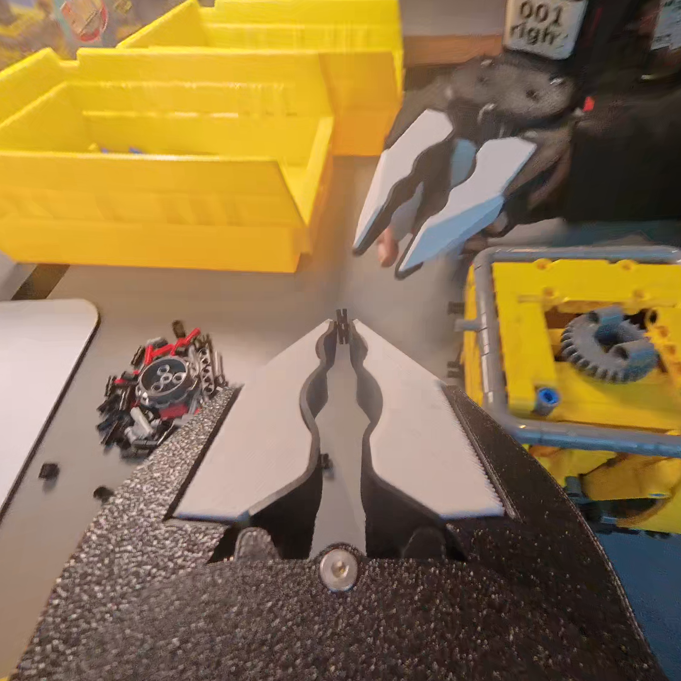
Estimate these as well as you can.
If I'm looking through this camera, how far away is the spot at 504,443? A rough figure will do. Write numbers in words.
Eight centimetres.
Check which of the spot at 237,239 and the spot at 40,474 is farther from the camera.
The spot at 237,239.
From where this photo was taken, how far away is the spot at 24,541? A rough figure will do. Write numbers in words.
Eighteen centimetres.
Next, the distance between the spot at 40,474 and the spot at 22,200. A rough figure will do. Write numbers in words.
Twenty centimetres.
